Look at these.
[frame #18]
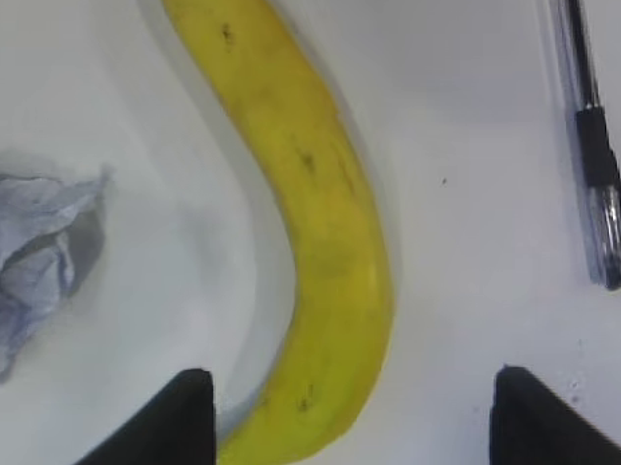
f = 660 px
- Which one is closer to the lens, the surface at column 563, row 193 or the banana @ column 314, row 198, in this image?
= banana @ column 314, row 198
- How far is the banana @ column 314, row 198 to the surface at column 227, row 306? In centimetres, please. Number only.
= 6.5
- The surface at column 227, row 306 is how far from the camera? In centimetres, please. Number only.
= 25.0
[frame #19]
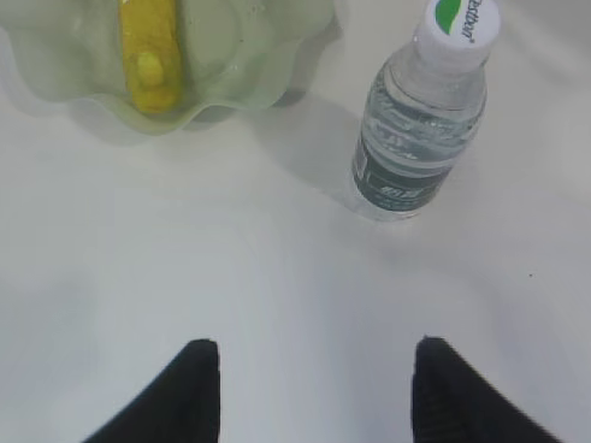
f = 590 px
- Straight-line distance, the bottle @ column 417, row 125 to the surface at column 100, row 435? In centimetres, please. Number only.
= 23.0
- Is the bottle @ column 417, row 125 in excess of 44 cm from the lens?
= No
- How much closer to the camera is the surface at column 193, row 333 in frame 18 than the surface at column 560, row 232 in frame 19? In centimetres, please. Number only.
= 14.5
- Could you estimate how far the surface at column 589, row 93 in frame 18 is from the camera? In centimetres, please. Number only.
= 24.6
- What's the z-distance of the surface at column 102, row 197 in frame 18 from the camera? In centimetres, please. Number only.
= 24.9
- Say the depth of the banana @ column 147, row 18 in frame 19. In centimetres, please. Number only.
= 40.0
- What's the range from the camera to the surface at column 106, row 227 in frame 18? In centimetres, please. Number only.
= 25.0
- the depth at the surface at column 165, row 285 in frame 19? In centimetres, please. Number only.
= 38.0
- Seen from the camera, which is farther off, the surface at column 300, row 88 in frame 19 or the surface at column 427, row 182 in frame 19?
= surface at column 300, row 88 in frame 19
